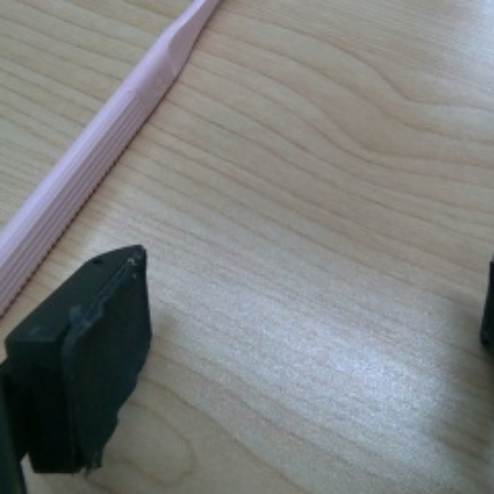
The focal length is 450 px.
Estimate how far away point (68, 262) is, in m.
0.11
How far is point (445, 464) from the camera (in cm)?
9.1
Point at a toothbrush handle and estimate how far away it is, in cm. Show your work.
Location: (54, 194)
Edge pixels: (50, 172), (85, 200)
Apparent size = √((85 - 50)² + (200 - 172)²) = 45 px
True size ≈ 1.1 cm
Distance = focal length × true size / apparent size = 450 × 1.1 / 45 = 11.0 cm
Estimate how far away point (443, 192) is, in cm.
12.4
